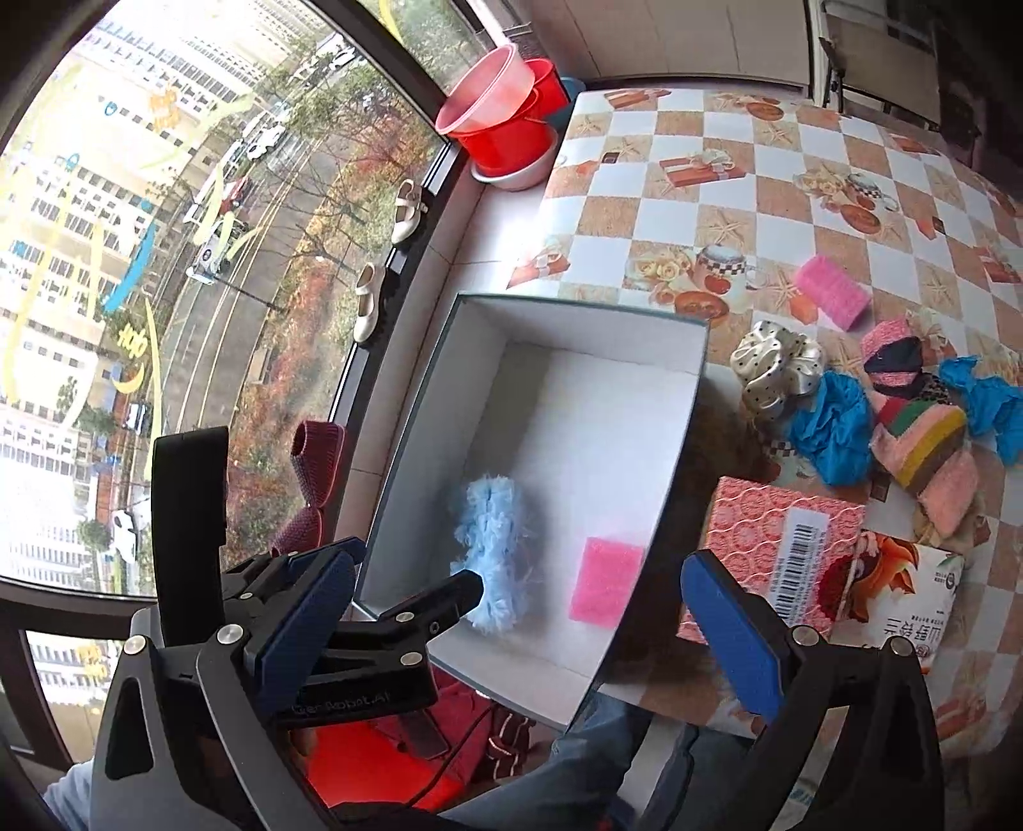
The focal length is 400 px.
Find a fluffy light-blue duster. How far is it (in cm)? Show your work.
Location: (495, 544)
Edges: (462, 555), (528, 553)
Span in pixels = √((528 − 462)² + (555 − 553)²) = 66 px
Physical span ≈ 5.6 cm
Distance = focal length × physical span / span in pixels = 400 × 5.6 / 66 = 33.9 cm
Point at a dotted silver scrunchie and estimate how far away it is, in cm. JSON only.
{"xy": [776, 367], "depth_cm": 23.2}
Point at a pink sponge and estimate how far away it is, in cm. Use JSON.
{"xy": [605, 578], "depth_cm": 28.6}
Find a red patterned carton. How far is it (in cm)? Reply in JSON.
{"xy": [779, 556], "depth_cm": 13.8}
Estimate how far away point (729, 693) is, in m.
0.235
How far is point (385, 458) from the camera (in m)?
1.165
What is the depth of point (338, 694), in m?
0.097
